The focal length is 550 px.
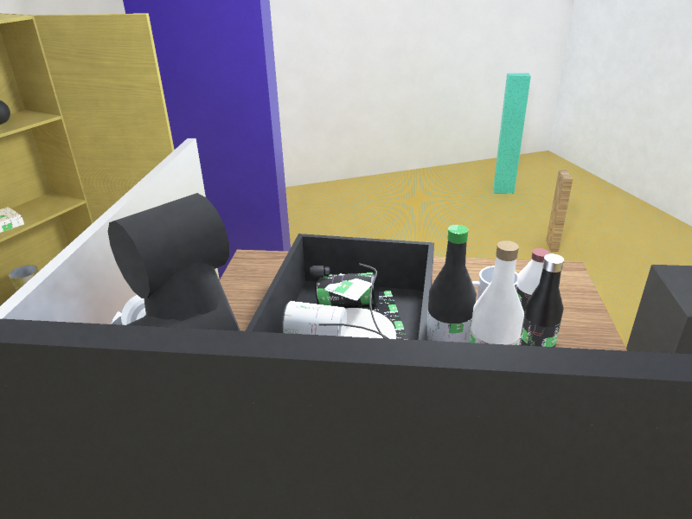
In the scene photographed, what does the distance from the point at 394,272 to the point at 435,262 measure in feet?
0.540

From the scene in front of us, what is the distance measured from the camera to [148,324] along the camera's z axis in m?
0.652

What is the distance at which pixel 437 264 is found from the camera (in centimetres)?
133.2

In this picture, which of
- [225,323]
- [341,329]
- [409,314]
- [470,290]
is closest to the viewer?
[225,323]

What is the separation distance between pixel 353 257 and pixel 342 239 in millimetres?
49

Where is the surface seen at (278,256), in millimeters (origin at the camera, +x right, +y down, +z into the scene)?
(-170, -8, 1383)

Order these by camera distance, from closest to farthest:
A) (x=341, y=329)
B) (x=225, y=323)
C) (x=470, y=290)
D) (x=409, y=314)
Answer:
(x=225, y=323)
(x=470, y=290)
(x=341, y=329)
(x=409, y=314)

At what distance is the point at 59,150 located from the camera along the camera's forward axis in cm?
165.3

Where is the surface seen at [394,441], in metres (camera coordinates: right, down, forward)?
(0.026, 0.097, 0.295)

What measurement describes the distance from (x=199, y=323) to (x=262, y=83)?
5.570 ft

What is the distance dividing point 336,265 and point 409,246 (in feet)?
0.565

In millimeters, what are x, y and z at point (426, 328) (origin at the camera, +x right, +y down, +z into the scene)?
(138, 117, 937)

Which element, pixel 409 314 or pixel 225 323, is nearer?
pixel 225 323

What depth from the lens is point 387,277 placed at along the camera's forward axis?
48.39 inches

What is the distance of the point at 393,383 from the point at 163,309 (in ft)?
1.496

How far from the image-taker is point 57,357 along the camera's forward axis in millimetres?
291

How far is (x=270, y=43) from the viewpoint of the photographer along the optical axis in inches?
85.99

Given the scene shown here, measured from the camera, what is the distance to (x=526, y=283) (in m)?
1.017

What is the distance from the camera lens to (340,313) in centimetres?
99.7

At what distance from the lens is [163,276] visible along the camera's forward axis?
652 millimetres

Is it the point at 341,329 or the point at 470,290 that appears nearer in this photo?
the point at 470,290

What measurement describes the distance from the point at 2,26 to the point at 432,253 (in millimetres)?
1341

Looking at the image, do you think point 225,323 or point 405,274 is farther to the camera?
point 405,274
